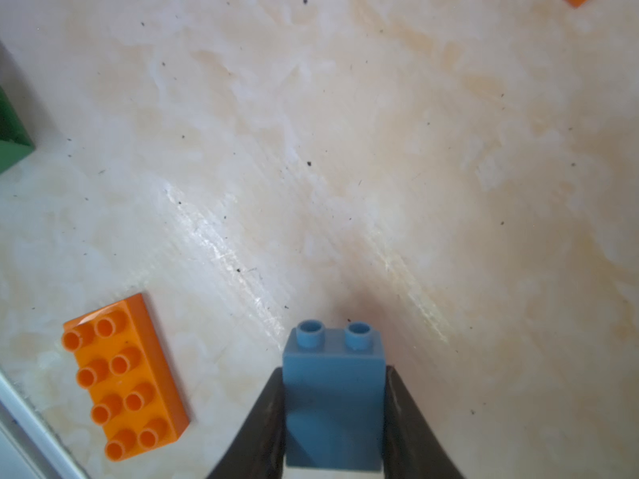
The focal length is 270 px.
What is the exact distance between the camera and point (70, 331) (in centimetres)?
11.9

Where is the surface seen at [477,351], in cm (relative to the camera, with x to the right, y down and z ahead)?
(7.1, 4.7, 11.9)

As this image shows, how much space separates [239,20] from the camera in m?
0.115

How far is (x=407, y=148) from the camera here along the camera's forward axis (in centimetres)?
11.4

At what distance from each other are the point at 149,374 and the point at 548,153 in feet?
0.638

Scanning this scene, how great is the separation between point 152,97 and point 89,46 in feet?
0.116

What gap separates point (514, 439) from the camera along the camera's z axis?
0.121 metres

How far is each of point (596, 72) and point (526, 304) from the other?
0.313ft

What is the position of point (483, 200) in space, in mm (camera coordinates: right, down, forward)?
(71, -16, 113)

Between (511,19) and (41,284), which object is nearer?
(511,19)

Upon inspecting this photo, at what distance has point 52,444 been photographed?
14.2 centimetres

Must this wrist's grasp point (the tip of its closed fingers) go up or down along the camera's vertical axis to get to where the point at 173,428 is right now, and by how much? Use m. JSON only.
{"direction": "down", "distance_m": 0.030}

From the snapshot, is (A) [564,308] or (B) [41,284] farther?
(B) [41,284]

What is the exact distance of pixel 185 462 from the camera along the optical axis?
0.136m

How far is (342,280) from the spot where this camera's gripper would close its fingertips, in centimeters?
4.0

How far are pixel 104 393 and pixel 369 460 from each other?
0.118 metres

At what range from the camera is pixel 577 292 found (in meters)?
0.113

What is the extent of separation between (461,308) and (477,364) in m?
0.025

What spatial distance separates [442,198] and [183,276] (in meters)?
0.122

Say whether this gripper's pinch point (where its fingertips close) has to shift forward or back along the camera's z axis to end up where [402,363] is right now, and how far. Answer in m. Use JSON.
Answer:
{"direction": "forward", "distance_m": 0.026}

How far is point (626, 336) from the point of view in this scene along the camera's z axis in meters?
0.113

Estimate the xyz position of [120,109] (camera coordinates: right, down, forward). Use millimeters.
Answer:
(-90, -55, 123)

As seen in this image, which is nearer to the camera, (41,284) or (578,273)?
(578,273)

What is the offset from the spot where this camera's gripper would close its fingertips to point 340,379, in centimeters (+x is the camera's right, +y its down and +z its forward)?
(0.2, -0.8, -1.4)

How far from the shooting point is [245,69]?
117 mm
